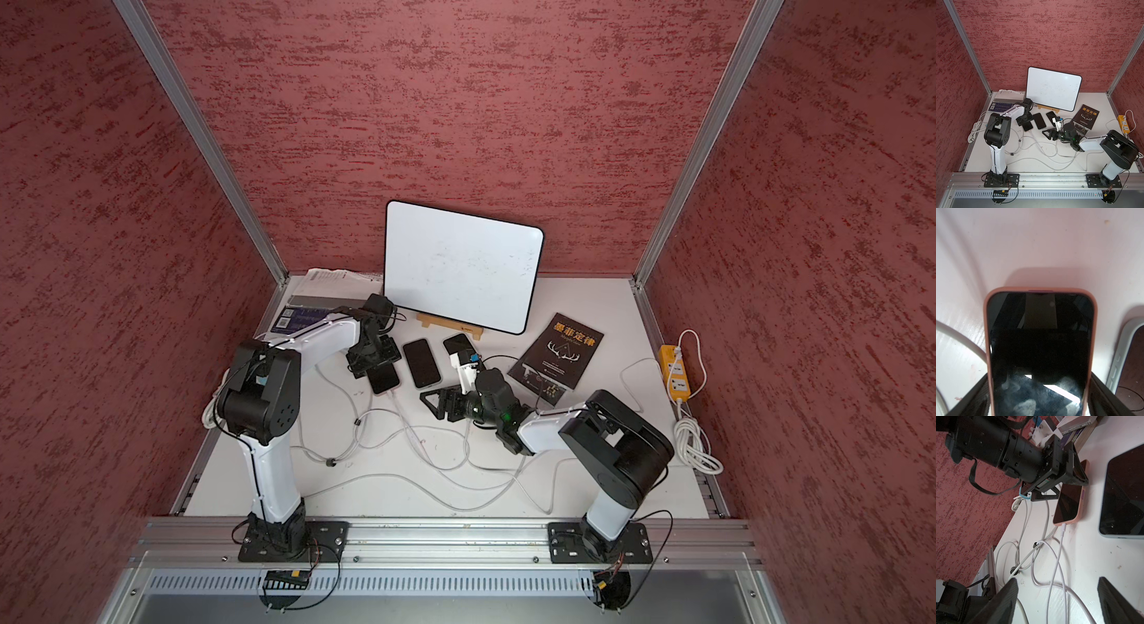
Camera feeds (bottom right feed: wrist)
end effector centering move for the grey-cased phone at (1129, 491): right: 0.106 m, up: 0.045 m
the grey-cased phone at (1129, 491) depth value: 0.172 m
